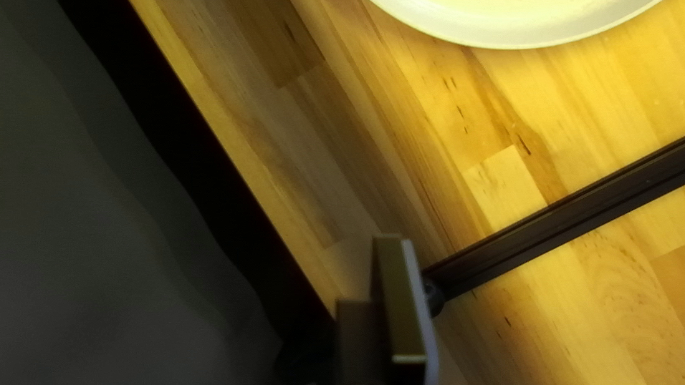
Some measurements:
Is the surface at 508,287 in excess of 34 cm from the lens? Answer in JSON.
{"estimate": true}
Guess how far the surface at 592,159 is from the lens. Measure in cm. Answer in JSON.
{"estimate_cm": 45.8}
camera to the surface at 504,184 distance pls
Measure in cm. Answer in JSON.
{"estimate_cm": 46.7}
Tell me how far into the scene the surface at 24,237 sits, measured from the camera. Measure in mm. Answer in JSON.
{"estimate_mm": 438}
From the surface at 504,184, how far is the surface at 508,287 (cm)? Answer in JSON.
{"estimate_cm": 6.7}
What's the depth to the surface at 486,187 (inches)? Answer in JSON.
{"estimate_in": 18.5}
